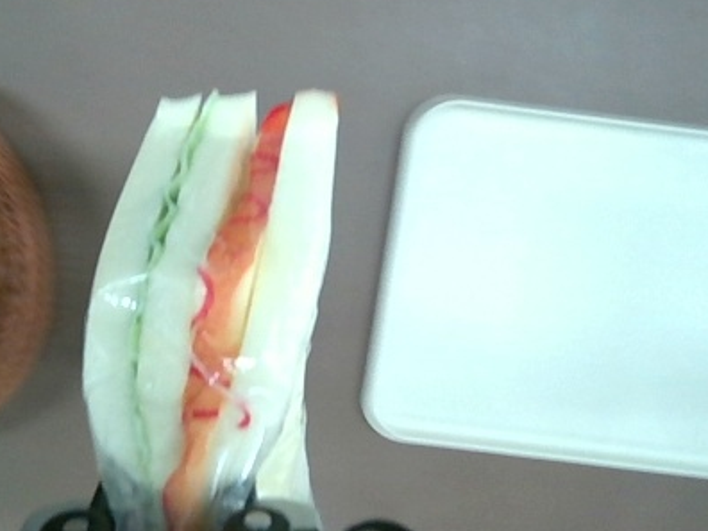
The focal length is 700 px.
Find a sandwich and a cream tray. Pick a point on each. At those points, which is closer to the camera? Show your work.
Sandwich: pixel (211, 319), depth ≈ 13.6 cm
Cream tray: pixel (606, 286), depth ≈ 51.5 cm
Depths: 13.6 < 51.5
Closer: sandwich
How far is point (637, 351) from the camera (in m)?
0.525
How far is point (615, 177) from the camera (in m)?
0.498
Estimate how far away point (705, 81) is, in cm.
48.3
